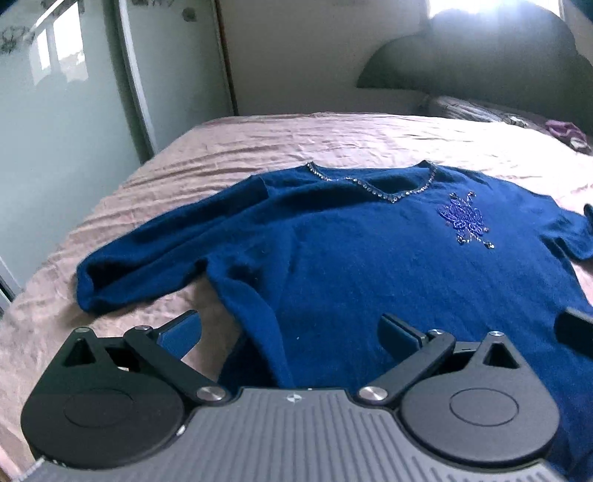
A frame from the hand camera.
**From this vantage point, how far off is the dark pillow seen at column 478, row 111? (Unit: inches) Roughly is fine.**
32 inches

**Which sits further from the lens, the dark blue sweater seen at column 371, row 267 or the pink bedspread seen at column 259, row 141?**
The pink bedspread

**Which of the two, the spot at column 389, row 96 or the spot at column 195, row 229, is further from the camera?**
The spot at column 389, row 96

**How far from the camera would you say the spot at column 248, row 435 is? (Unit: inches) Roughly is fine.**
2 inches

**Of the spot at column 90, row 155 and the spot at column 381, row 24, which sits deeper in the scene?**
The spot at column 381, row 24

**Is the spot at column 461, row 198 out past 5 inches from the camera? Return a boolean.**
True

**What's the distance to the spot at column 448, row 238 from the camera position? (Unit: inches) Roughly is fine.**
10 inches

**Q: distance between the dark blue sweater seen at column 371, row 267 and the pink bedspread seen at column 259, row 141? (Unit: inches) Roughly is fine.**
16 inches

